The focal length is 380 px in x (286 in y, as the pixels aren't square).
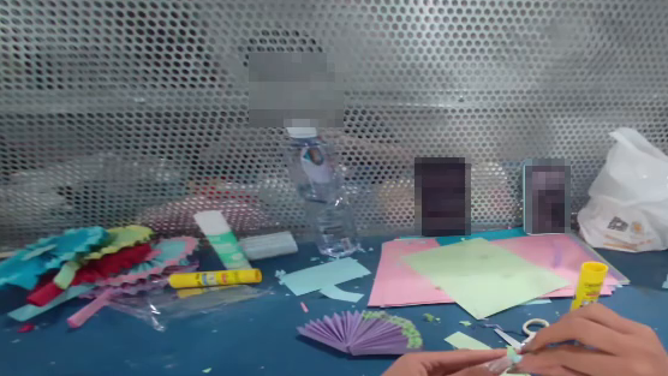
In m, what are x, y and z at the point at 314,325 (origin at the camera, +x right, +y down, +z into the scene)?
(-0.030, 0.189, 0.404)

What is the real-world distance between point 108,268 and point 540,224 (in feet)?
1.982

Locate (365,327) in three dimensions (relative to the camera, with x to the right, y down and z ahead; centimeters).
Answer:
(2.1, 18.4, 37.4)

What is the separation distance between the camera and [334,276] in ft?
1.750

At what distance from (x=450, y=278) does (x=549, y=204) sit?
9.86 inches

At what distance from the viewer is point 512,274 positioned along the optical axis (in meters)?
0.447

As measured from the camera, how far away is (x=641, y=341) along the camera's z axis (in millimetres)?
158

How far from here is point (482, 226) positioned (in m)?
0.639

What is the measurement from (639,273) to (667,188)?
15.1 centimetres

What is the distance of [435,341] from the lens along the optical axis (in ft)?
1.117

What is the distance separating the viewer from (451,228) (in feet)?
2.021

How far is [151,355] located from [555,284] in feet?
1.492

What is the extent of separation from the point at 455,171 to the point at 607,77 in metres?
0.731

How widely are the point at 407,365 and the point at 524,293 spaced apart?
0.248 meters

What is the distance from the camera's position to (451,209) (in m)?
0.620

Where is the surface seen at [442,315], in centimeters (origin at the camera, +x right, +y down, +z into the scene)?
(10.8, 17.9, 38.6)

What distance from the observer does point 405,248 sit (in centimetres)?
59.4

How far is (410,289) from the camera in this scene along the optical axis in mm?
455
